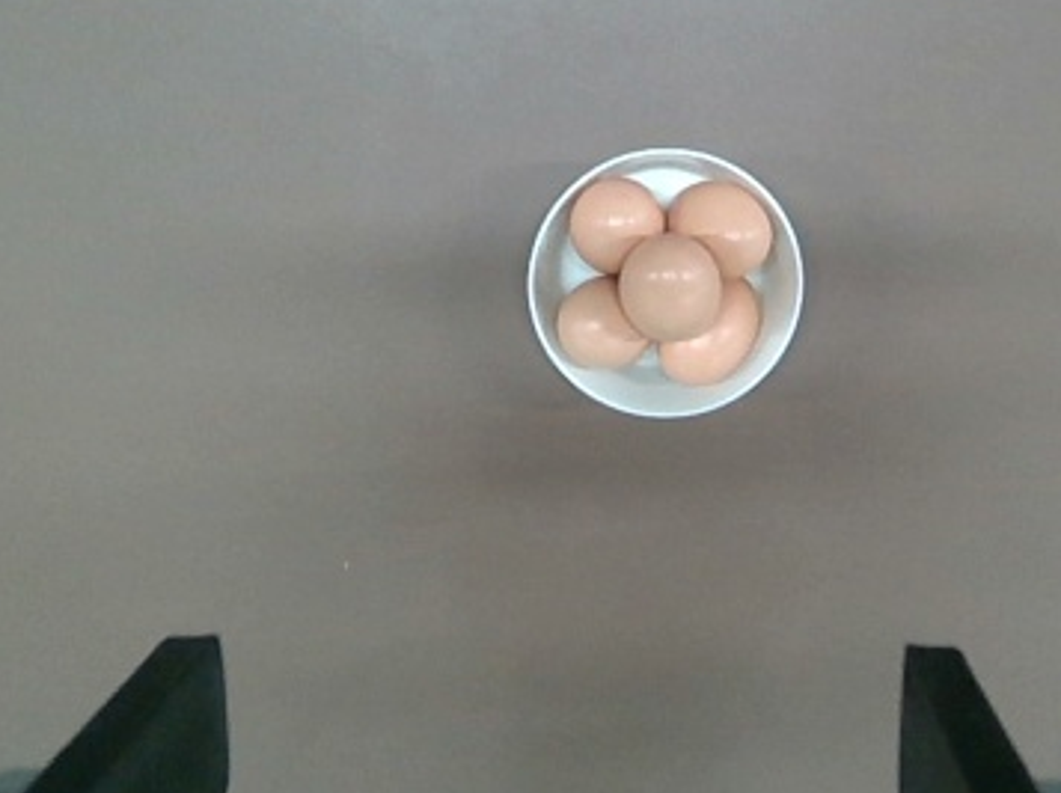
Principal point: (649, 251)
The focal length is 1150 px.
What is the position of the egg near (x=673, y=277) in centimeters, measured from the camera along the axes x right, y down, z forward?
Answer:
(1.0, 1.1, 48.3)
